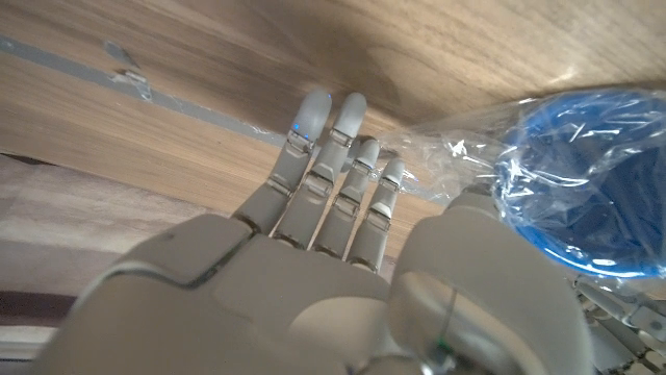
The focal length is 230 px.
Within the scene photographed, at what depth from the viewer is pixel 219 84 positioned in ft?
0.502

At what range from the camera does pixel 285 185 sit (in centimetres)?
11.0

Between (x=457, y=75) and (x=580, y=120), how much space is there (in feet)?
0.204

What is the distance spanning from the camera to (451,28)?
101 mm

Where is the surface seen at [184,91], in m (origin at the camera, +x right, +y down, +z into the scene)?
(-0.108, -0.069, 0.164)

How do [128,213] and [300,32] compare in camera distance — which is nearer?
[300,32]

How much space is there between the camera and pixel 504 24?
0.096m

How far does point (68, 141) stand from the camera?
0.887 ft

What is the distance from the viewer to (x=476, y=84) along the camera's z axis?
12.1 cm

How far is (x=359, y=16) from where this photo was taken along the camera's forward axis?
4.06 inches

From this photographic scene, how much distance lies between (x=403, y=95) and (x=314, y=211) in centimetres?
8.3

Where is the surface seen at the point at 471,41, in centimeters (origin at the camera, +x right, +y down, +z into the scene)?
(6.0, -6.4, 10.4)

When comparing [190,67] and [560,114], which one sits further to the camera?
[190,67]

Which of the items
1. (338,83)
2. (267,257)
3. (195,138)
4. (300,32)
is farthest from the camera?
(195,138)

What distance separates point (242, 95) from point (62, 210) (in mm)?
394

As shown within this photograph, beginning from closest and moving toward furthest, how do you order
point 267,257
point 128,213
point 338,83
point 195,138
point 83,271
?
point 267,257
point 338,83
point 195,138
point 83,271
point 128,213

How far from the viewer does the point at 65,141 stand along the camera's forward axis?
272 mm

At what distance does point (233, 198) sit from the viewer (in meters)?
0.345

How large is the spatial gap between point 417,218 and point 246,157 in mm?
206

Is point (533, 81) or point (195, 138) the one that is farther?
point (195, 138)

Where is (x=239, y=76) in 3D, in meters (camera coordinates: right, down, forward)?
(-0.061, -0.069, 0.145)

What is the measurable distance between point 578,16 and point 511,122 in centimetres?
4.5

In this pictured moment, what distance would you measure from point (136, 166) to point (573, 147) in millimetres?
426
